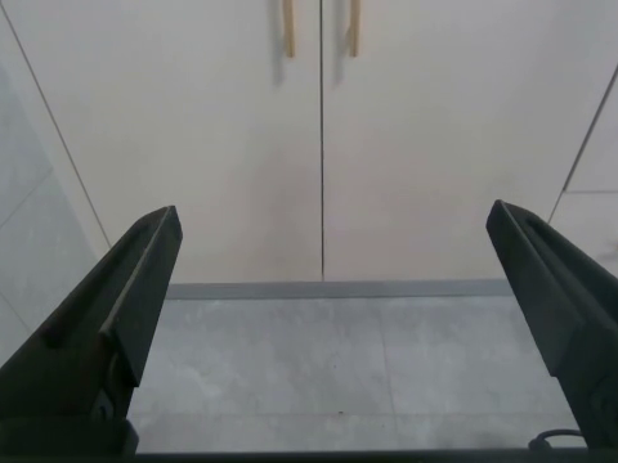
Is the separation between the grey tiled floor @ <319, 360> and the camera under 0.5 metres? no
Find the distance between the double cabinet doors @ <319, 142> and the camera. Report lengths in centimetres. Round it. 64 centimetres
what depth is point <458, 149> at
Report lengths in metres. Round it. 0.65 metres
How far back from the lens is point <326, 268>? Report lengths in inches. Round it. 33 inches
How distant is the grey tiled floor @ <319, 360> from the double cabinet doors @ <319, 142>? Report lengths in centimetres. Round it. 44 centimetres
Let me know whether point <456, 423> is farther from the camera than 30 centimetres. yes
